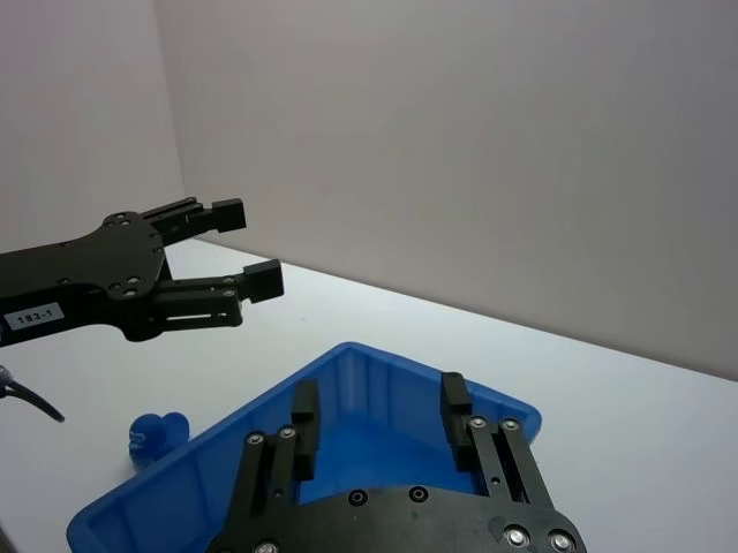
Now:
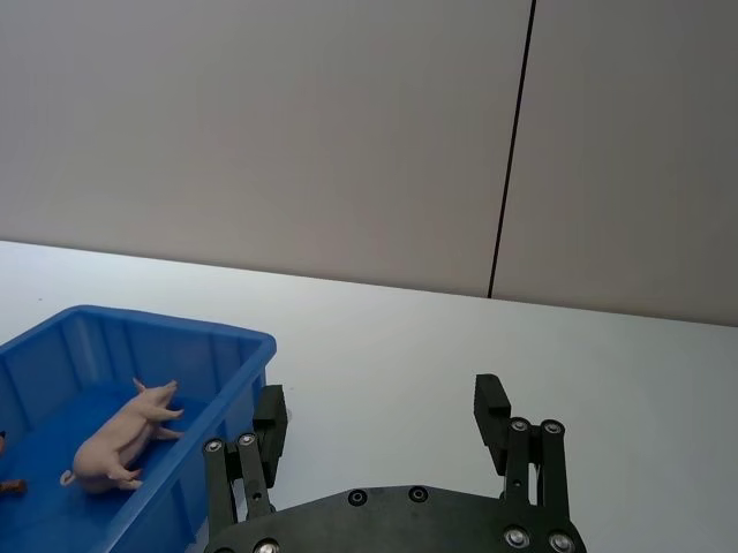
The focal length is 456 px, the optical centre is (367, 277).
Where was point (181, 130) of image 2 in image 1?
[436, 177]
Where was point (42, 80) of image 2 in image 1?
[324, 133]
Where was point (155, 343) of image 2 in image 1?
[412, 390]
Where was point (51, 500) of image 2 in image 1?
hidden
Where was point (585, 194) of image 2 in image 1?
out of view
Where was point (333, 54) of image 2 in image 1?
[611, 102]
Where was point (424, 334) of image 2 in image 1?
[700, 427]
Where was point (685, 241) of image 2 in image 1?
out of view
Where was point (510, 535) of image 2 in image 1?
on the gripper
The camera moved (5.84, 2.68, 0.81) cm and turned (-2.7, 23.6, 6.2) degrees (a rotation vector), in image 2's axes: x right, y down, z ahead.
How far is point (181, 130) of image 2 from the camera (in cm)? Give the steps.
Same point in image 1: (436, 177)
Lens distortion: small
Corrected for the turn = (436, 177) rotated by (2.7, -23.6, -6.2) degrees = (232, 154)
Shift in x = 232 - 181 = 51 px
Pixels from centre = 232 - 367 = -135 px
Depth = (focal length * move right - pixels from centre * move ahead) / shift = (456 * 5.84 - (-135) * 0.81) / 51 = (2663.04 - (-109.35)) / 51 = 2772.39 / 51 = 54.4 cm
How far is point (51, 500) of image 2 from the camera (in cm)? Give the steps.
Same point in image 1: hidden, so can't triangulate
Estimated depth ≈ 28.1 cm
